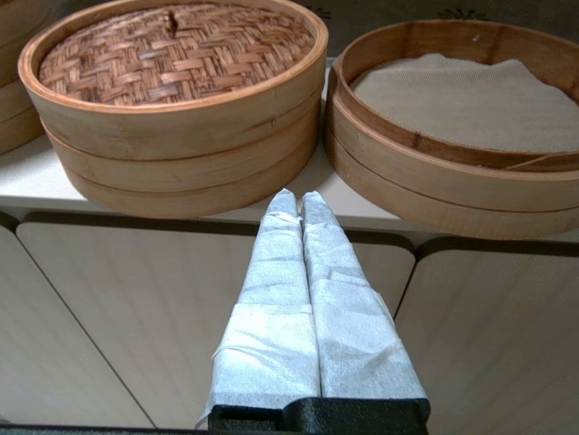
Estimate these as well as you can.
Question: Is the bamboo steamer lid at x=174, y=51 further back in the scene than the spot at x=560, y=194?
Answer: yep

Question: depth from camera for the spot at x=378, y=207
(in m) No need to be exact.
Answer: 0.34

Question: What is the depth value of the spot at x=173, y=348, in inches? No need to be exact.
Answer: 23

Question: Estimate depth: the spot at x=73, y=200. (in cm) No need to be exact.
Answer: 37

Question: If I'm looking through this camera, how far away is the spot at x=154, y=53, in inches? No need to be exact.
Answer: 13

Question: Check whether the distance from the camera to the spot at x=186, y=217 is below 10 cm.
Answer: nope

